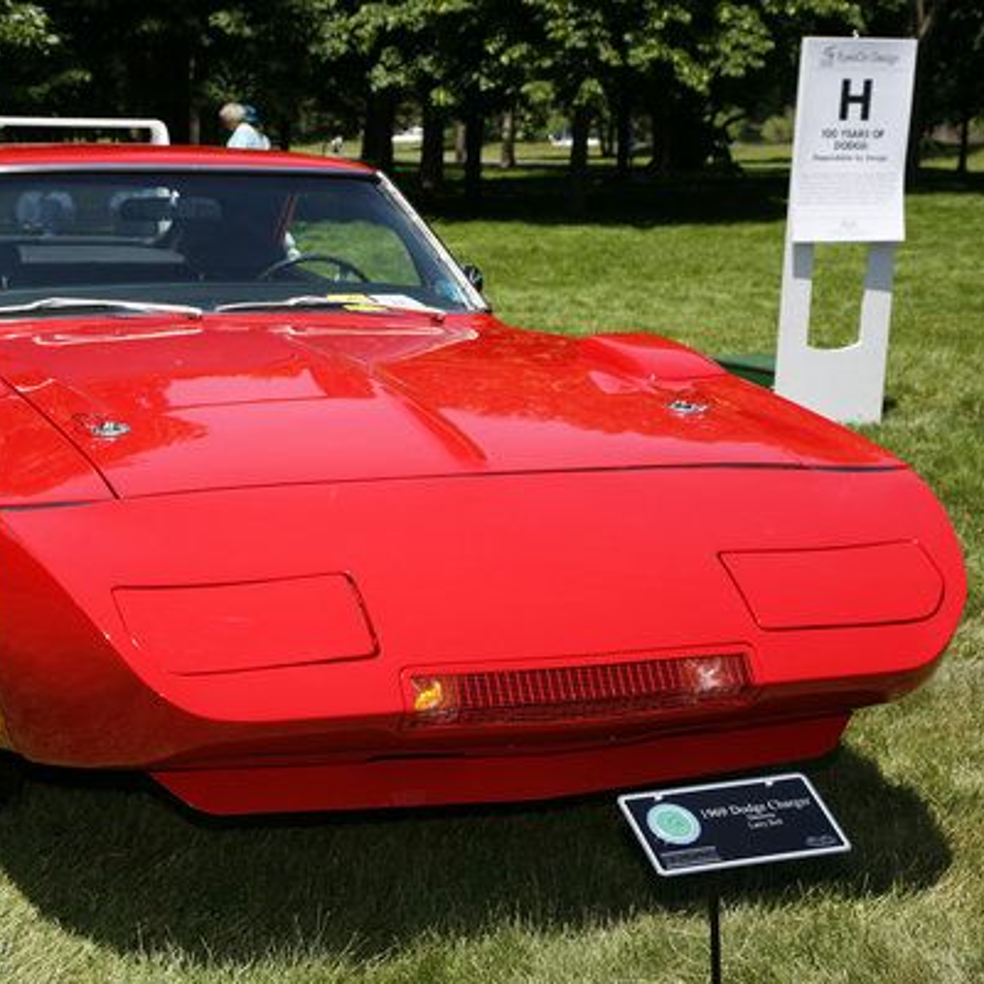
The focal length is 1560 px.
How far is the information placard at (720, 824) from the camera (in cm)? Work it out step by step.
Endpoints: (634, 838), (830, 811)
Physical size ≈ 30.3 cm
Size in pixels = √((830 - 634)² + (838 - 811)²) = 198 px
Depth = focal length × physical size / size in pixels = 1560 × 30.3 / 198 = 238.7 cm
